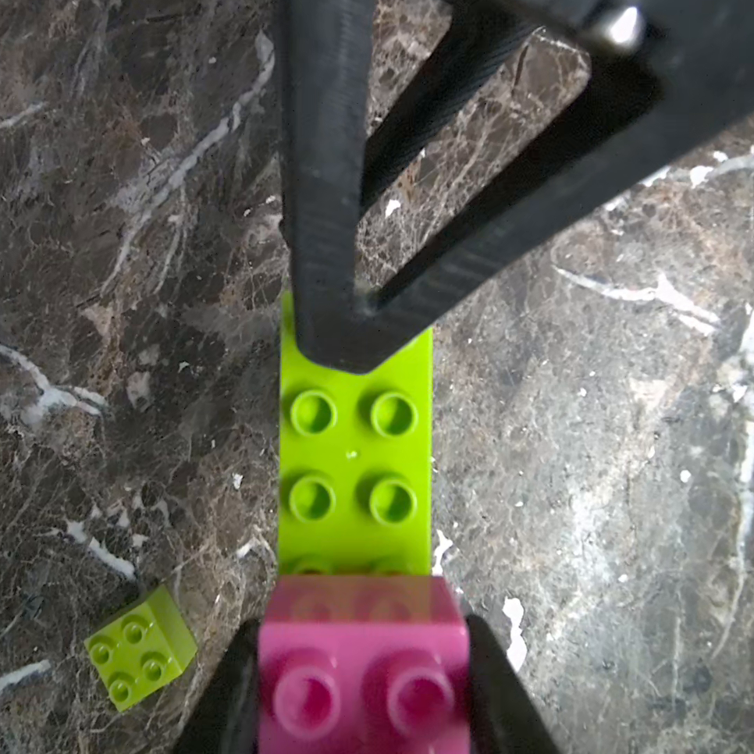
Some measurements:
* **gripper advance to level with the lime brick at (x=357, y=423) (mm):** 26
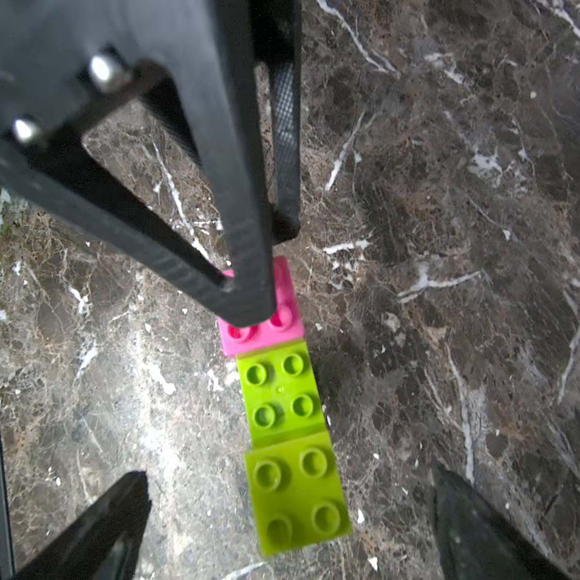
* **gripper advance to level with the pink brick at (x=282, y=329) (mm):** 39
